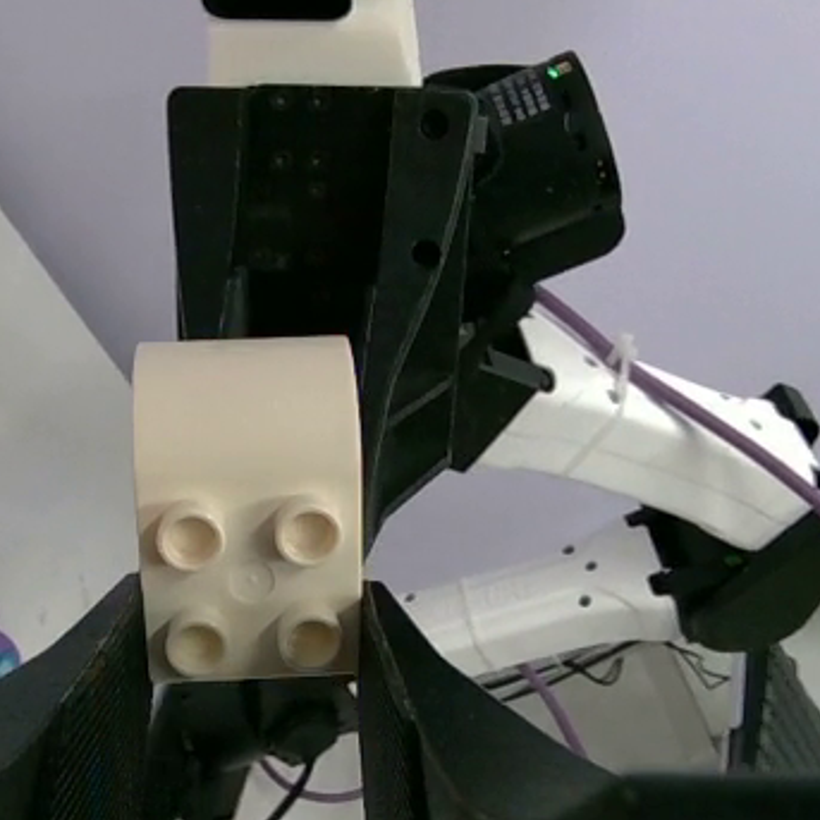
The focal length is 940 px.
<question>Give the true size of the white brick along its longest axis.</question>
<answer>49 mm</answer>
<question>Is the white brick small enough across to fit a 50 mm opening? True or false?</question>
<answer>true</answer>
